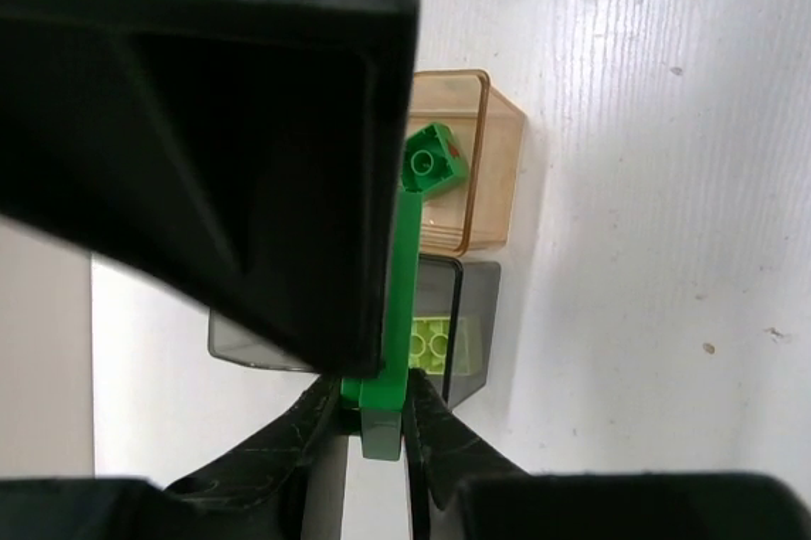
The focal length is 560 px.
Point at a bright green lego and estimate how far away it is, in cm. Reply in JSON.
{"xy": [434, 169], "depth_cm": 29.3}
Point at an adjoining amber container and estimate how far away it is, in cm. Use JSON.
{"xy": [450, 104], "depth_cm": 29.1}
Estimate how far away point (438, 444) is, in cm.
9.0
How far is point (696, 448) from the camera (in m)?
0.266
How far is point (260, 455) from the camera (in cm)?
8.6
